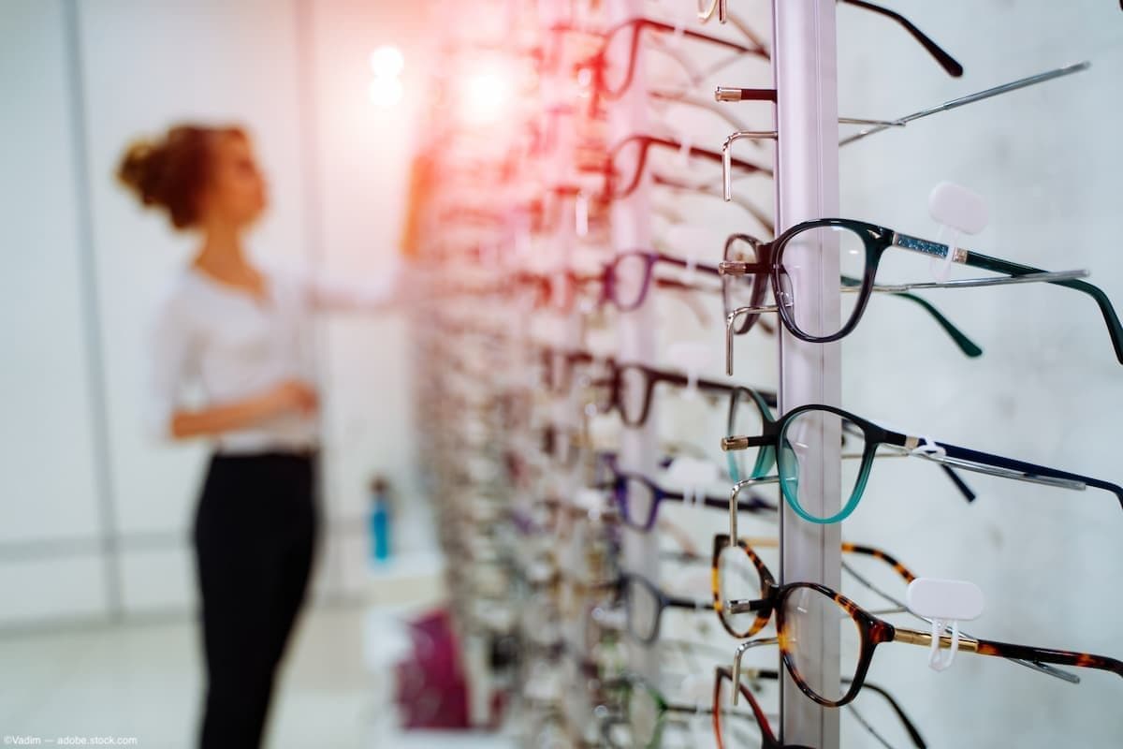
<question>What's the depth of the teal eyeglass frame at pixel (769, 450) in this frame (m)?</question>
<answer>The distance from the camera to the teal eyeglass frame at pixel (769, 450) is 0.354 meters.</answer>
